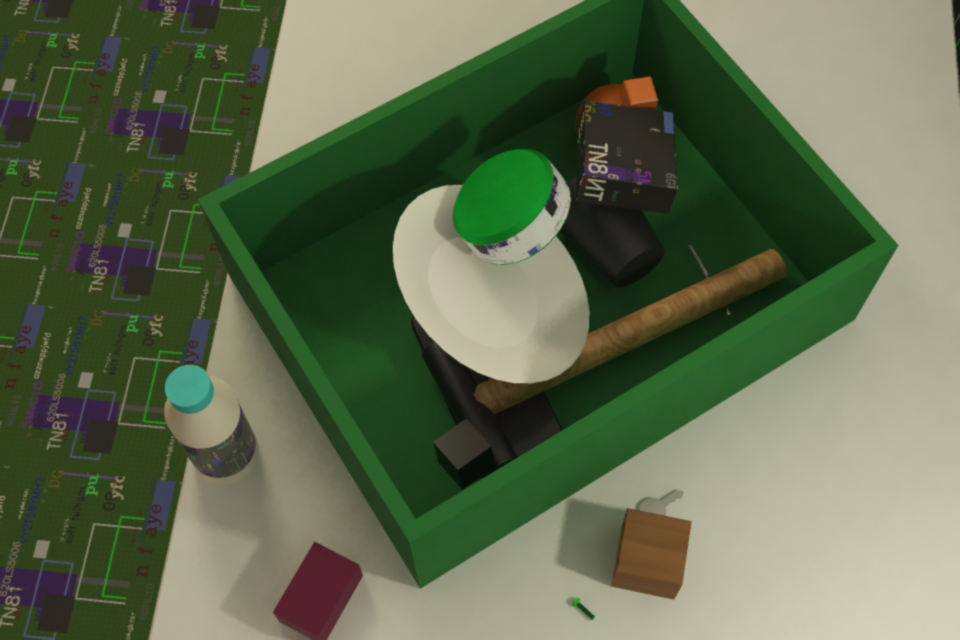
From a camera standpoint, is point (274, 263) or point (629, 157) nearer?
point (629, 157)

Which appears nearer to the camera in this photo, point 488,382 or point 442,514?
point 442,514

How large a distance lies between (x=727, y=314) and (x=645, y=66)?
0.231m

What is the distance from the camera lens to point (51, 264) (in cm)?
200.9

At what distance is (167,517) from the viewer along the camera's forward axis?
5.978 ft

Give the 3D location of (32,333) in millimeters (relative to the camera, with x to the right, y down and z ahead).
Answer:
(-702, 21, 1956)

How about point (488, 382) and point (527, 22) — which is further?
point (527, 22)

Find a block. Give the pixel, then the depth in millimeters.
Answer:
[464, 454], 866 millimeters

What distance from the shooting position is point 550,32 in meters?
0.963

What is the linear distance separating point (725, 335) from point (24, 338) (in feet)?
4.633

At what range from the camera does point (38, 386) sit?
6.286 ft

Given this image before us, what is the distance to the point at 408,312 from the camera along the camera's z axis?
989 mm

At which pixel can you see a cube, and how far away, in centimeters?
[639, 93], 97.5 centimeters

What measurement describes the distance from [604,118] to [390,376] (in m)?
0.259

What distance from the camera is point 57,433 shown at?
1.882m

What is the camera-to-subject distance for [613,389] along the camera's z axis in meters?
0.958

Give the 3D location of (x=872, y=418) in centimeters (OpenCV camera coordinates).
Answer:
(29.8, 7.5, 94.8)

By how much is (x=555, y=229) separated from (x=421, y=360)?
0.158m

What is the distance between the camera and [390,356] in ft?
3.191
